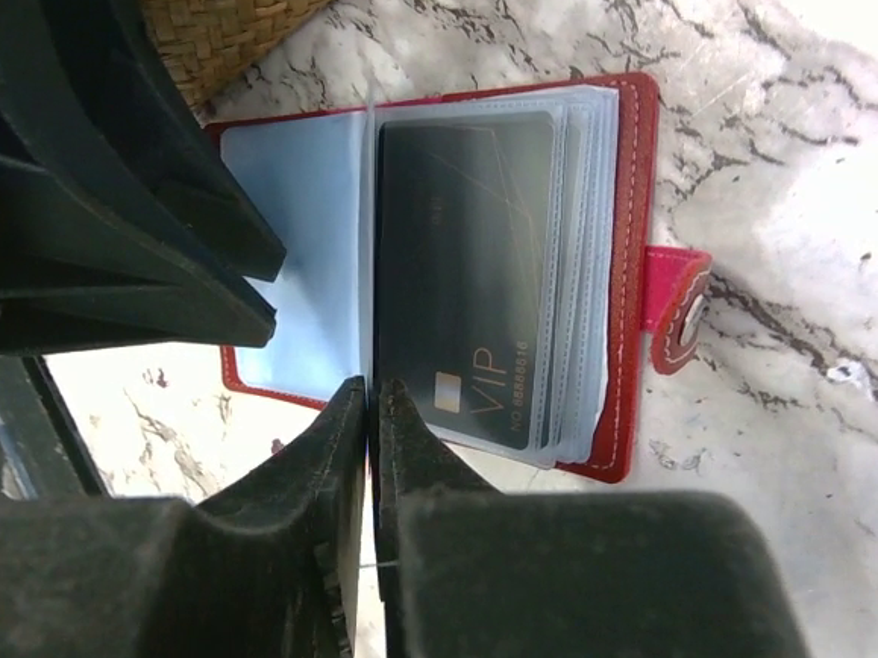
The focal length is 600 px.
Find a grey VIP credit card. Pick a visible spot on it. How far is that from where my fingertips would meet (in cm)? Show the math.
Where the fingertips would meet: pixel (374, 393), depth ≈ 14.9 cm
Grey VIP credit card: pixel (461, 182), depth ≈ 16.4 cm
Forward = object depth - fingertip depth = 16.4 - 14.9 = 1.5 cm
Right of the fingertips ≈ 2.3 cm
Down from the fingertips ≈ -5.6 cm
Distance = sqrt(forward^2 + right^2 + down^2) = sqrt(1.5^2 + 2.3^2 + (-5.6)^2) = 6.2 cm
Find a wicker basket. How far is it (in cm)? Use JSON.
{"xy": [219, 3], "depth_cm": 16.8}
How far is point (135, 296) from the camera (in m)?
0.16
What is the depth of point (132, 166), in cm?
16.7
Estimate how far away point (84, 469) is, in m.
0.34
